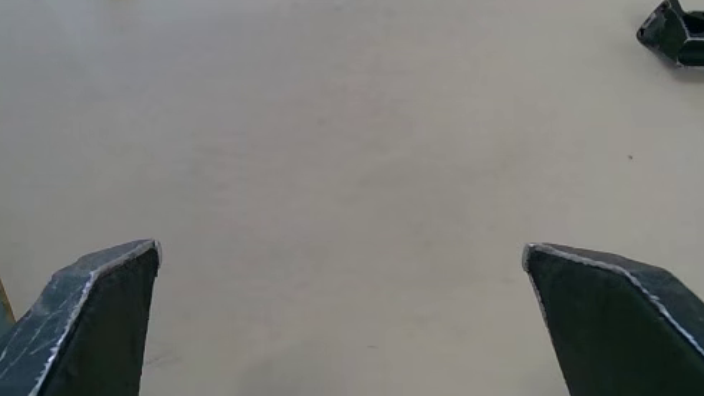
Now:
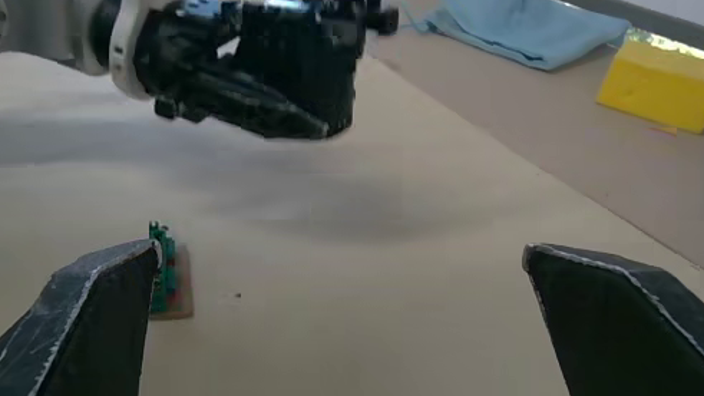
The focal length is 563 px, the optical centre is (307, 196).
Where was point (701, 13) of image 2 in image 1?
out of view
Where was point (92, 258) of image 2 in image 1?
on the gripper
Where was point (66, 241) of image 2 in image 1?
out of view
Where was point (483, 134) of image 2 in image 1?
out of view
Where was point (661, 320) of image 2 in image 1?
on the gripper
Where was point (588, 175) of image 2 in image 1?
out of view
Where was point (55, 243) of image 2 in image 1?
out of view
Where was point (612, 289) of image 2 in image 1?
on the gripper
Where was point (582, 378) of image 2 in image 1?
on the gripper
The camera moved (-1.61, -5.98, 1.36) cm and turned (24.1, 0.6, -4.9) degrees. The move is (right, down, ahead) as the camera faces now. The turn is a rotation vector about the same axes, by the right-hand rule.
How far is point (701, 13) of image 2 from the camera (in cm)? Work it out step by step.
Match in image 1: out of view, so can't triangulate
Estimated depth ≈ 68.3 cm
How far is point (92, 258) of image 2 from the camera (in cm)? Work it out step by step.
Match in image 1: it moves with the camera, so can't triangulate
Estimated depth ≈ 8.4 cm
